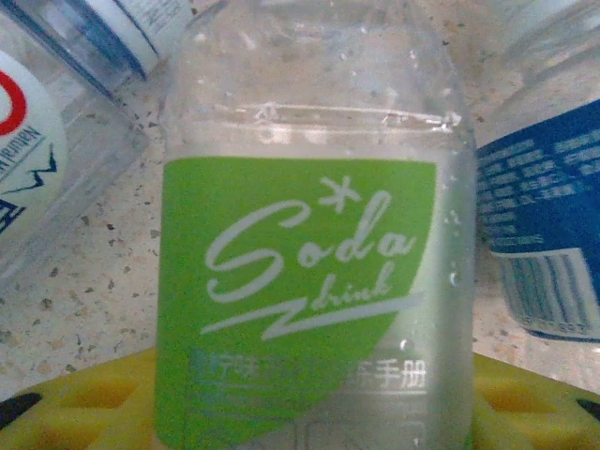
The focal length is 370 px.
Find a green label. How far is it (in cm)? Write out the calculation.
Position in the image: (291, 257)
Edges: (291, 419), (299, 159)
Apparent size = sqrt((299 - 291)**2 + (419 - 159)**2) = 260 px
Real size ~ 3.6 cm
Depth = focal length * real size / apparent size = 370 * 3.6 / 260 = 5.1 cm
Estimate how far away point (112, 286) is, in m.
0.10
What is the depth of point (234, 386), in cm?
5.0
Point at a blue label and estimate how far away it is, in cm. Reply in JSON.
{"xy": [538, 173], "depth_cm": 7.5}
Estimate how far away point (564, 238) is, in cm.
7.2
